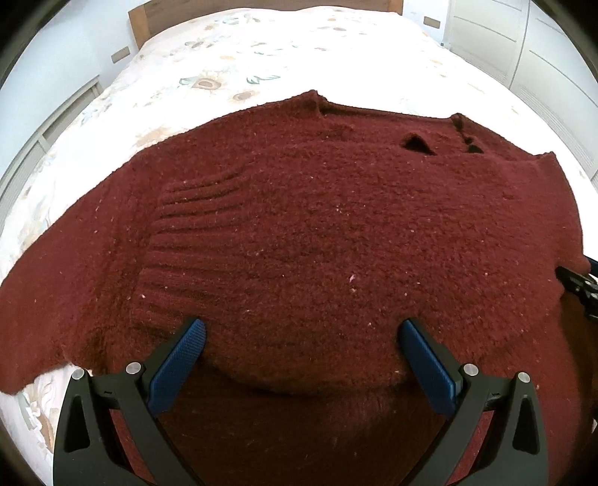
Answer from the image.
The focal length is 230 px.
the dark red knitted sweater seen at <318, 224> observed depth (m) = 0.112
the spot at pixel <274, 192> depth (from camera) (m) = 0.120
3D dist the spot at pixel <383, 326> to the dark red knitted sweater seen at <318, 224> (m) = 0.058
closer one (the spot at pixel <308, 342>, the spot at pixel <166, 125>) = spot at pixel <308, 342>
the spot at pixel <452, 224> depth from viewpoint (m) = 0.110
